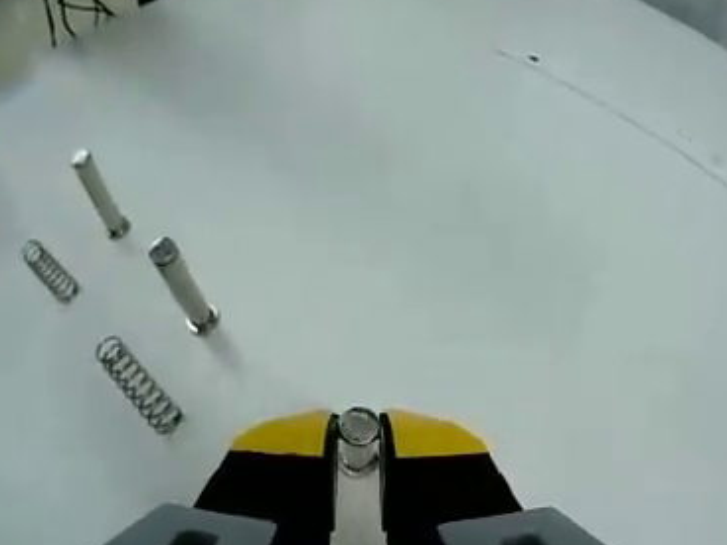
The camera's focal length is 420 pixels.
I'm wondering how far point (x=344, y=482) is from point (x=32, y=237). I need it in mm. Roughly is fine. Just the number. 248
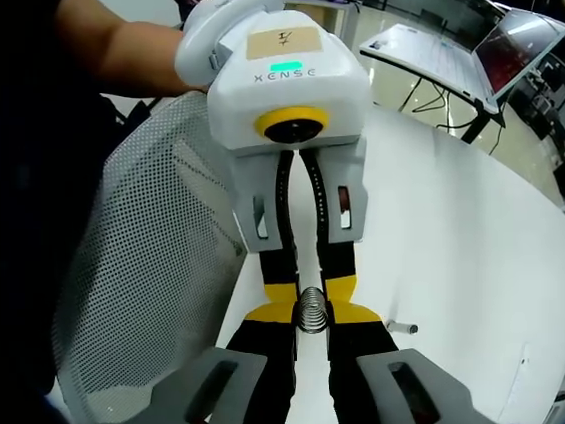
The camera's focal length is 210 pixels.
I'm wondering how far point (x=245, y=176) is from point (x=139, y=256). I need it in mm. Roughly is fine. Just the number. 140
